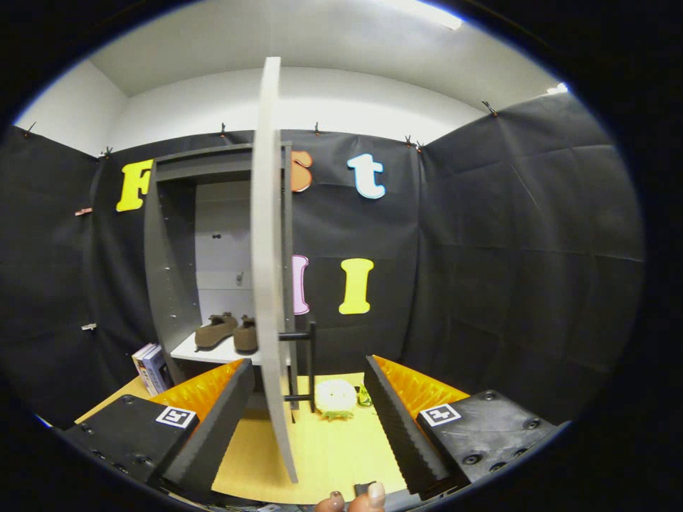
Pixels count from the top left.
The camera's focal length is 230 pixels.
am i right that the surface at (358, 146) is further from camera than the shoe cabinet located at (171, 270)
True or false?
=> true
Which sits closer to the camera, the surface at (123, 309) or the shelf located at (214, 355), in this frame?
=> shelf located at (214, 355)
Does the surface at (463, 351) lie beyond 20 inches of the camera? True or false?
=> true
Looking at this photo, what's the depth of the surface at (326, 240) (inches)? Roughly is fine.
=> 38
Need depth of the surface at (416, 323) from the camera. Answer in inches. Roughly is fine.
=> 39
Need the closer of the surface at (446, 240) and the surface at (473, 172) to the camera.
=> surface at (473, 172)
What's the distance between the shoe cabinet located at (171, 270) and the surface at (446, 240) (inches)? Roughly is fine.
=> 39
